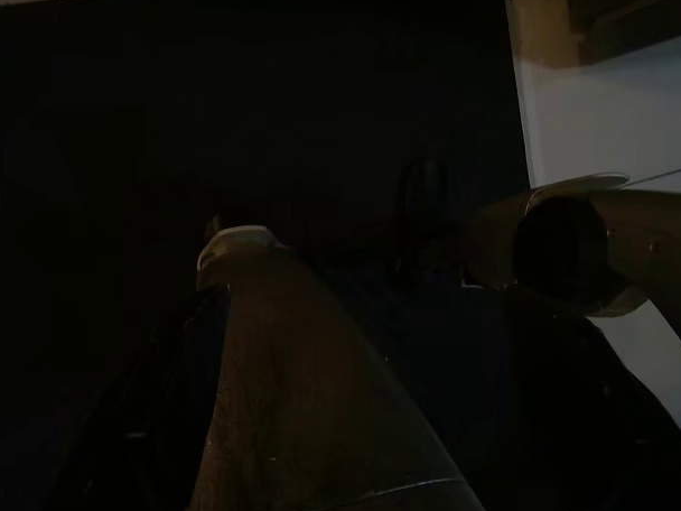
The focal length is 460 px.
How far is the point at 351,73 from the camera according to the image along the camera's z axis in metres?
0.595

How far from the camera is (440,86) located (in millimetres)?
635

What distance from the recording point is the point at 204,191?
0.570 meters

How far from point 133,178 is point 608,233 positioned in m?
0.502

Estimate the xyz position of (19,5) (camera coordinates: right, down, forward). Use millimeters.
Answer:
(-359, -280, 509)

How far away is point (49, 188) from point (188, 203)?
0.155 meters

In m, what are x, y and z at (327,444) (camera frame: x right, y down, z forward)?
(-0.003, 0.044, 0.106)

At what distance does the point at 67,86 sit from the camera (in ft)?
1.721

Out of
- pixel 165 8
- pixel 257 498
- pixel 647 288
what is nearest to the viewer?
pixel 257 498

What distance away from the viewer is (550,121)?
65.8 cm

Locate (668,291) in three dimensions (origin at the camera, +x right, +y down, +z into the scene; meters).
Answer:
(0.174, 0.019, 0.239)

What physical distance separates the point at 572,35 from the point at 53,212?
0.739 metres

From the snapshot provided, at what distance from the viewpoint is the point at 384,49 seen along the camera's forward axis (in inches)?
23.79

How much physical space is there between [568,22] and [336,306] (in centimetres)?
69.1

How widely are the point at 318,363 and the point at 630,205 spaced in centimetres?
23.4

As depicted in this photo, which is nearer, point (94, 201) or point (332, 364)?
point (332, 364)

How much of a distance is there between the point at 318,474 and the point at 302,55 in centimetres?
56.6

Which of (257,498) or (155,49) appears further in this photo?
(155,49)

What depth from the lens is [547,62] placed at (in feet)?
2.125

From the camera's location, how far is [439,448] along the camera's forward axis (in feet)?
0.364

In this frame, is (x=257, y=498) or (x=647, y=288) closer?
(x=257, y=498)

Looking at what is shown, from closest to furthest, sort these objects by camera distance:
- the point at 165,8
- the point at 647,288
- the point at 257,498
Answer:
the point at 257,498
the point at 647,288
the point at 165,8

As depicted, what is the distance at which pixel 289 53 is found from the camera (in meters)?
0.572
